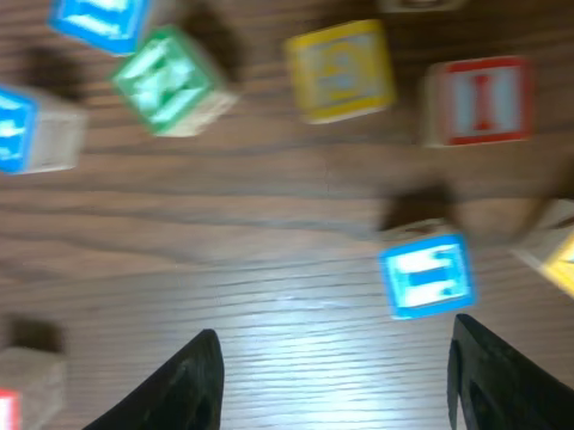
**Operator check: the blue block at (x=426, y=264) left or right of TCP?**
Should be right.

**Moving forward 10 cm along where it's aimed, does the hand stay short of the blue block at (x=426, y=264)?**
No

